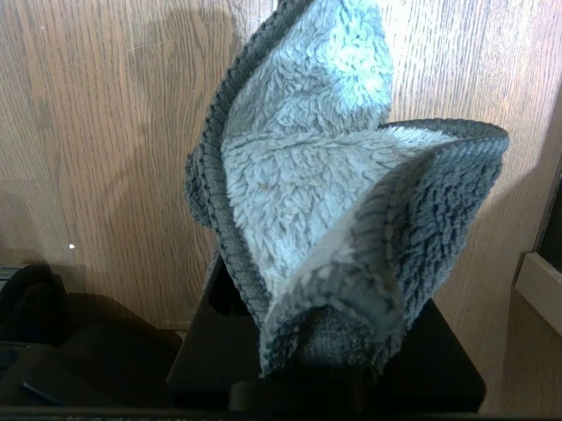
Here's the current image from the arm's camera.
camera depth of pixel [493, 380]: 24 in.
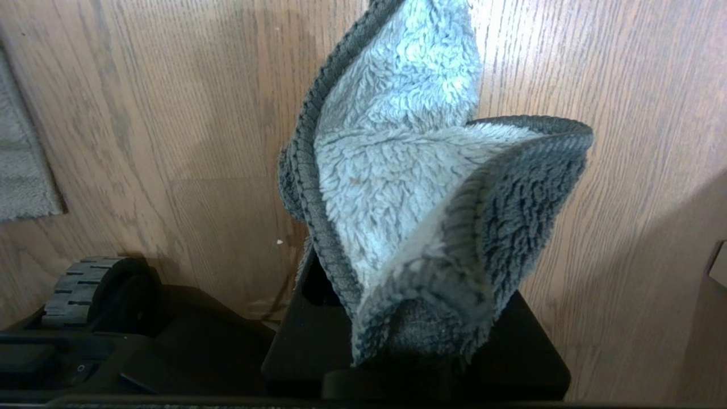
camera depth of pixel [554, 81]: 17 in.
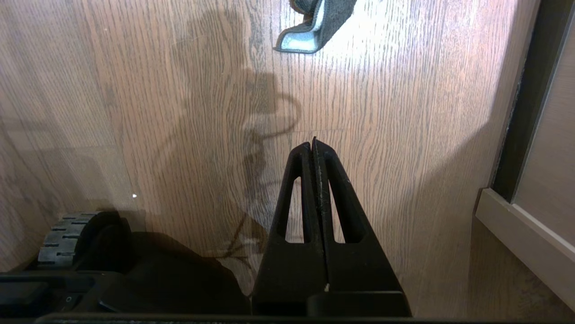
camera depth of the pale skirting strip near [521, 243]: 16 in.
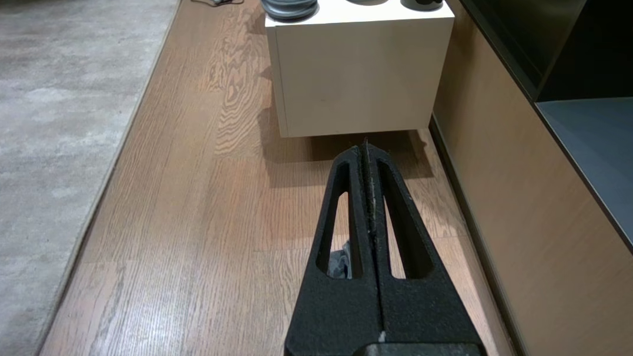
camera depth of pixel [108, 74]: 52 in.
